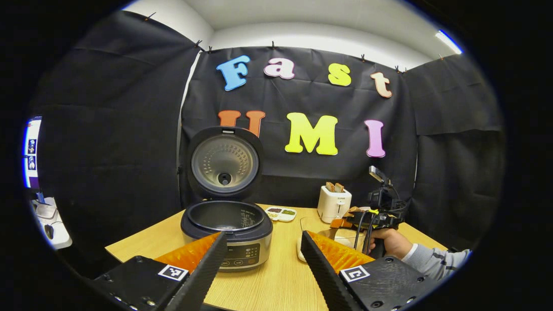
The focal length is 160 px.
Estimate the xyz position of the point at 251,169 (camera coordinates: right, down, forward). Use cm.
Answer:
(-7.6, 4.9, 48.9)

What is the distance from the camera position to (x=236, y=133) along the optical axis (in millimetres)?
422

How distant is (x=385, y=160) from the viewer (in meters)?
0.908

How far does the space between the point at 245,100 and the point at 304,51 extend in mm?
677

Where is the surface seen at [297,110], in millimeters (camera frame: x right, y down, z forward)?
(139, -345, 1032)

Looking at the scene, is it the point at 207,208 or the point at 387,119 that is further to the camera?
the point at 387,119

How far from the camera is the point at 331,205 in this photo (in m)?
0.659

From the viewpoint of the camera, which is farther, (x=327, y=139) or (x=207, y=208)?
(x=327, y=139)

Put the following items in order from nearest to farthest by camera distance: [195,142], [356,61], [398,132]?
[195,142]
[398,132]
[356,61]

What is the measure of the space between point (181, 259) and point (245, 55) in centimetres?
141.8

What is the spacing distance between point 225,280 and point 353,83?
1.392 m

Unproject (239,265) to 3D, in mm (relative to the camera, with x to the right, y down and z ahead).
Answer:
(-83, 285, 279)

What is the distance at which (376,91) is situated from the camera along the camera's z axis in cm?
95.6

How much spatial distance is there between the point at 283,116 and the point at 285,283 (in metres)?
0.993

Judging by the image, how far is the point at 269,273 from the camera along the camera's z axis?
300 millimetres

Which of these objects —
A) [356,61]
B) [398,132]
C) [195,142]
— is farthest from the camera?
[356,61]

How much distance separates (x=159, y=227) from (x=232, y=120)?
837 mm

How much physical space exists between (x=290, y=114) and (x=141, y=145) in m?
0.992

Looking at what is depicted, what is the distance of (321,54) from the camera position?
1.015 m

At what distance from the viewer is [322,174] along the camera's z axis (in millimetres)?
1005

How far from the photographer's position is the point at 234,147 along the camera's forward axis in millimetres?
448

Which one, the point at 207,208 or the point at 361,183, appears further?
the point at 361,183

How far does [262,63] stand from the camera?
105.1 cm
